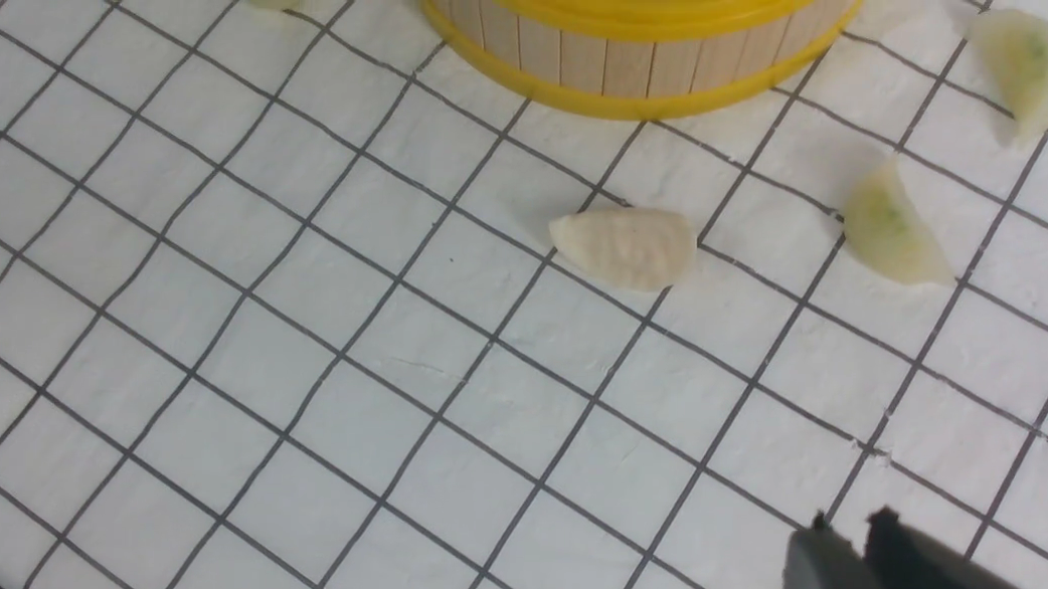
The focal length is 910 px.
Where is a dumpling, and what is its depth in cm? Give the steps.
Pixel: (627, 246)
Edge pixels: (557, 249), (696, 249)
Span in the image = 696 - 557 = 139 px
True span ≈ 5.7 cm
Distance = focal length × true span / span in the image = 910 × 5.7 / 139 = 37.3 cm
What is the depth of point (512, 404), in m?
0.364
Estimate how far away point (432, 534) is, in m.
0.351
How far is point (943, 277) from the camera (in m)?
0.357
